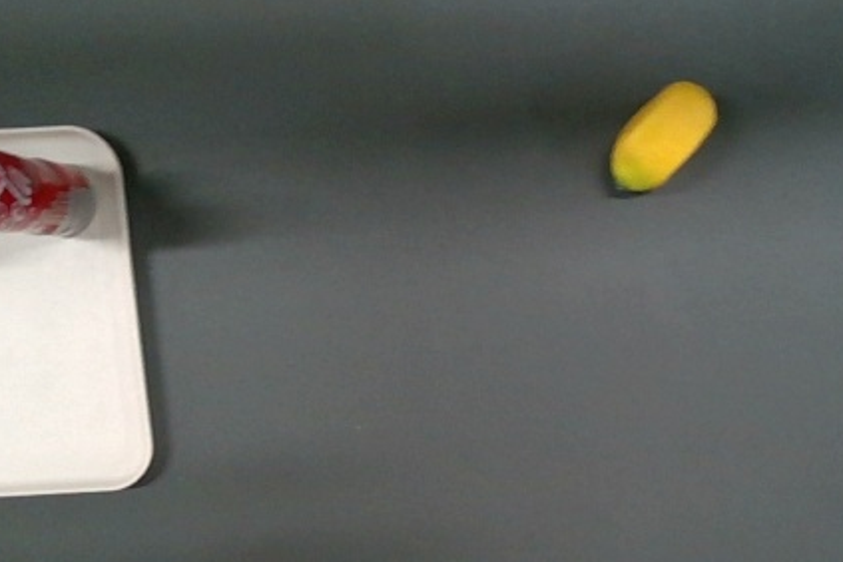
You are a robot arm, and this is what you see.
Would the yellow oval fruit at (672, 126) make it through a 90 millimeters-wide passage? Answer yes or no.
Yes
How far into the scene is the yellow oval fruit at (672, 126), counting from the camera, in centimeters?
About 51.5 centimeters
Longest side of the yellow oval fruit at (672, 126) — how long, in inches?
About 3.4 inches
